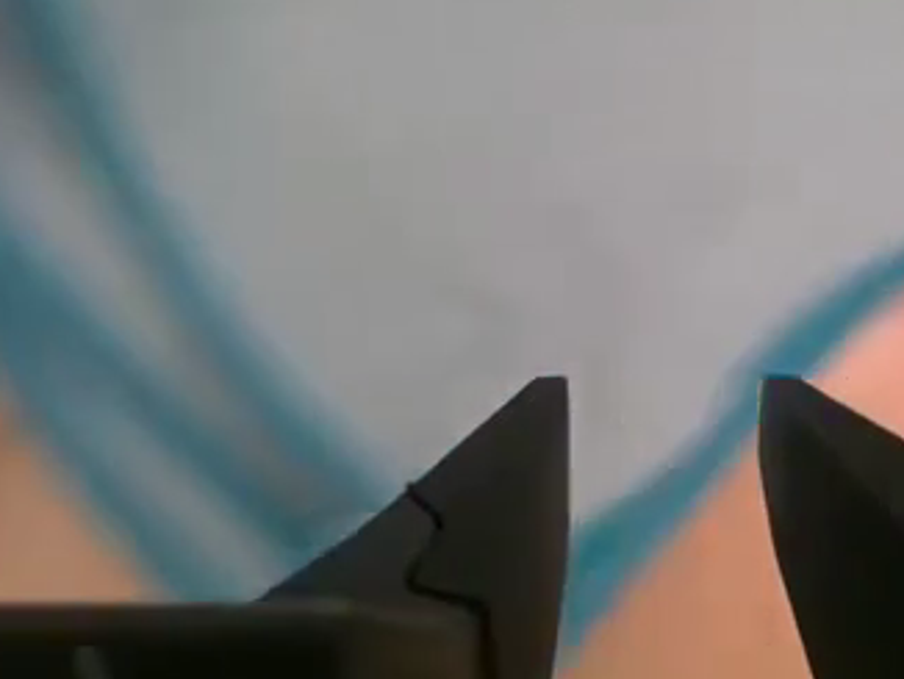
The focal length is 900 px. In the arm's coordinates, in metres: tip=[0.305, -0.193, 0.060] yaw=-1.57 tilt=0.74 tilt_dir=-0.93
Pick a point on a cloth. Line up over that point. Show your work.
Cloth: pixel (386, 87)
Spot straight below the gripper: (432, 393)
Offset right in the image ≈ -0.010 m
Offset up in the image ≈ 0.054 m
Image right, in the arm's axes = (cos(yaw), sin(yaw)) = (cos(-1.57), sin(-1.57)) = (0.001, -1.000)
Image up, in the arm's axes = (-sin(yaw), cos(yaw)) = (1.000, 0.001)
Move = offset right * image right + offset up * image up = -0.010 * (0.001, -1.000) + 0.054 * (1.000, 0.001) = (0.054, 0.010) m
New position = tip + move = (0.305, -0.193) + (0.054, 0.010) = (0.359, -0.183) m
Distance to move = sqrt(0.054^2 + 0.010^2) = 0.055 m
Lined up before moving (within 0.02 m)? 0.055 >= 0.02, so no
